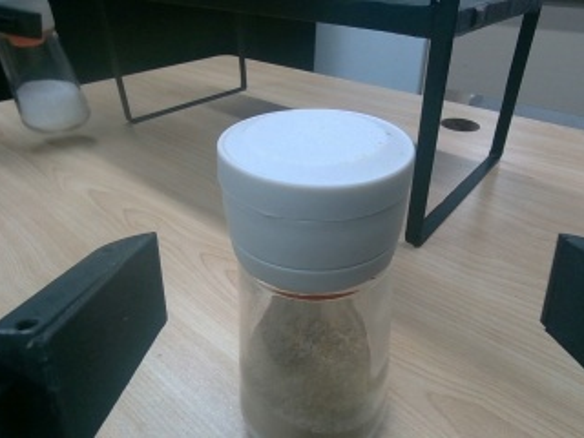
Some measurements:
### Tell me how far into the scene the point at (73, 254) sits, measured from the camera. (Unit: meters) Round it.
approx. 0.29 meters

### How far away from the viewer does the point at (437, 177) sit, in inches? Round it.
approx. 15 inches

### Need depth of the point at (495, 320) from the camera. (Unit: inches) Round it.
approx. 9 inches

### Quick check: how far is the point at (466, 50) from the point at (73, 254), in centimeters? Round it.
approx. 146 centimeters

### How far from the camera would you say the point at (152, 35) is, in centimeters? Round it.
approx. 96 centimeters

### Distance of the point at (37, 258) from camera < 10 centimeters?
no

